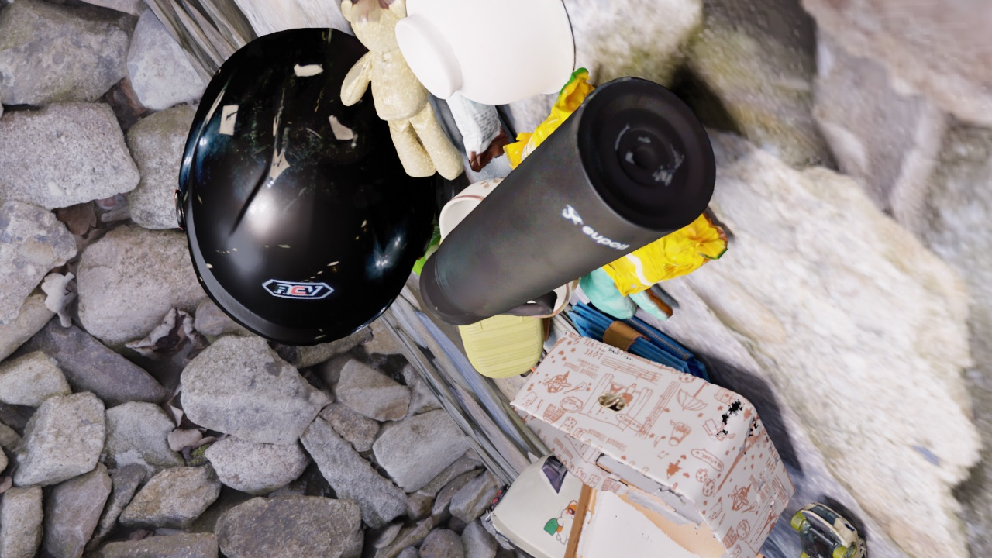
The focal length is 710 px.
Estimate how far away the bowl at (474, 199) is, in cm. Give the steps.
Edge pixels: (458, 192), (552, 316)
Physical size ≈ 11.5 cm
Size in the image = √((552 − 458)² + (316 − 192)²) = 156 px
Distance = focal length × physical size / size in the image = 710 × 11.5 / 156 = 52.3 cm
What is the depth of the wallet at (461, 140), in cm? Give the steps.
Edge pixels: (459, 94), (499, 177)
Physical size ≈ 7.5 cm
Size in the image = √((499 − 459)² + (177 − 94)²) = 92 px
Distance = focal length × physical size / size in the image = 710 × 7.5 / 92 = 57.9 cm
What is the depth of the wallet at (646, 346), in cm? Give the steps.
Edge pixels: (568, 314), (703, 364)
Physical size ≈ 11.9 cm
Size in the image = √((703 − 568)² + (364 − 314)²) = 144 px
Distance = focal length × physical size / size in the image = 710 × 11.9 / 144 = 58.7 cm
